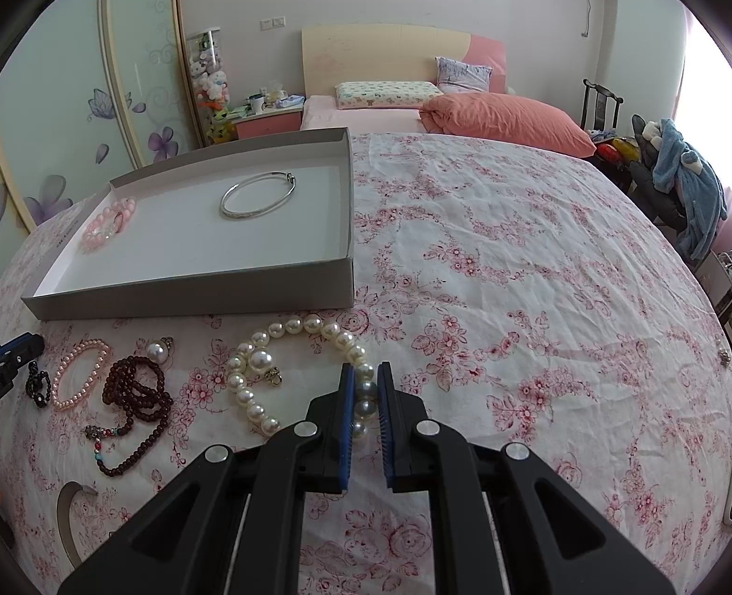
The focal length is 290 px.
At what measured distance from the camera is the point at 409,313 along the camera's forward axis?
0.15 metres

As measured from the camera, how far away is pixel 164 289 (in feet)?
0.42

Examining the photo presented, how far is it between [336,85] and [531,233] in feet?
6.64

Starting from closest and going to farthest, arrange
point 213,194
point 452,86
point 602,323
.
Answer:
point 602,323, point 213,194, point 452,86

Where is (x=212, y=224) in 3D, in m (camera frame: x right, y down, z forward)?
(-0.126, -0.061, 0.210)

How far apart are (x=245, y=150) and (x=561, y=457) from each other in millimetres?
364

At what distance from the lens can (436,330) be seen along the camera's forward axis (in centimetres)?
14.6

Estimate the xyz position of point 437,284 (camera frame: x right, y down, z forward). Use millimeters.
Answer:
(42, -8, 166)

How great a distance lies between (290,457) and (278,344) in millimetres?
86

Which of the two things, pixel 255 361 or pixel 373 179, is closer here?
pixel 255 361

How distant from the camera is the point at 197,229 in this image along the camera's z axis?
8.15 inches

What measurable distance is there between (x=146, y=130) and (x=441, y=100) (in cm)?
158.2

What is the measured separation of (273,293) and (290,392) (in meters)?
0.05

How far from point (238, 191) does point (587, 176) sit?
1.507 feet

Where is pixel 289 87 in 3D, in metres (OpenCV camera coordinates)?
(-0.550, -1.513, 1.635)

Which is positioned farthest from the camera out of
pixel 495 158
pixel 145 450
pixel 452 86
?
pixel 452 86

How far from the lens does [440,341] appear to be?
14.1 cm

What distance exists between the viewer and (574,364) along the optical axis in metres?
0.13

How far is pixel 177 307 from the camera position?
0.14 meters

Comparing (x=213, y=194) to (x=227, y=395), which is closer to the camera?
(x=227, y=395)

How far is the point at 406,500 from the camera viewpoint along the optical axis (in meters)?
0.09

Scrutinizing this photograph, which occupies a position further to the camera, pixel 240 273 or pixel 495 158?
pixel 495 158

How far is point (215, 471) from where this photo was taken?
0.176 feet
